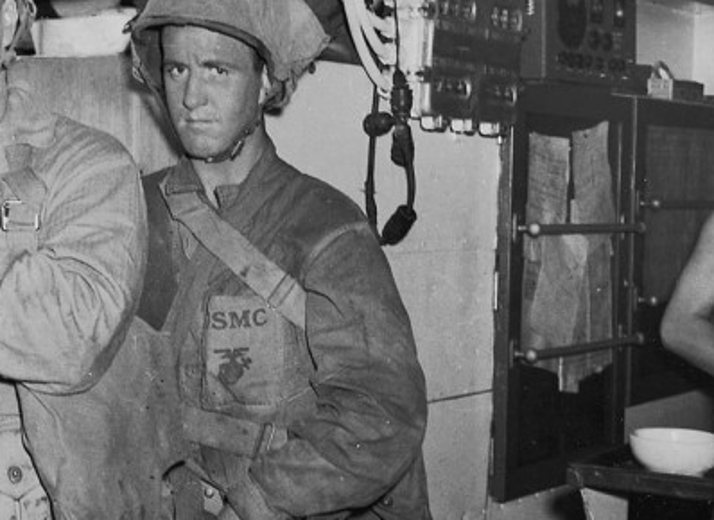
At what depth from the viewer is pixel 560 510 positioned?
203 inches

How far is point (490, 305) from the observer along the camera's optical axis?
184 inches

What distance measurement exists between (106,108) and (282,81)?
0.75m

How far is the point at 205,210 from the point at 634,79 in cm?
312

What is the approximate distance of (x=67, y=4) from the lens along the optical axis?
4271 millimetres

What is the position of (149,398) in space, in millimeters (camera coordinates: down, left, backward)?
(317, 473, -2498)

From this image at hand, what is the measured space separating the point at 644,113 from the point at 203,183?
308cm

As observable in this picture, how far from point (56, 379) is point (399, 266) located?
91.7 inches

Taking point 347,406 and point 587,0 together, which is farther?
point 587,0

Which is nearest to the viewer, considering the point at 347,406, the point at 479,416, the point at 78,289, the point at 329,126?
the point at 78,289

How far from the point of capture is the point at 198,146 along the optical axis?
2805 mm

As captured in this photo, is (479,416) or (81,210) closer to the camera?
(81,210)

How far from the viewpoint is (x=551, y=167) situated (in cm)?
497

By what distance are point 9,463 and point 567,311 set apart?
337 centimetres

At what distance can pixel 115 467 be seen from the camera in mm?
2200

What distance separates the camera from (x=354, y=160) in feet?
13.1

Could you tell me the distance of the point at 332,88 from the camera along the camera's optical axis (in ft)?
12.7

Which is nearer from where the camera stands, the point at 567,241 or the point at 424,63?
the point at 424,63

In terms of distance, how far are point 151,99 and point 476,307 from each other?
5.92 ft

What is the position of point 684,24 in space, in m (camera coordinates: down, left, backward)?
(-1.54, -2.13, -7.23)

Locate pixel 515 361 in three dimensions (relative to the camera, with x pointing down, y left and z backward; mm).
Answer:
(427, -669, -4711)

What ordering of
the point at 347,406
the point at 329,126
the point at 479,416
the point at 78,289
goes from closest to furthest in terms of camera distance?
the point at 78,289, the point at 347,406, the point at 329,126, the point at 479,416

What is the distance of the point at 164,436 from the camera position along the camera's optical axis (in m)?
2.61
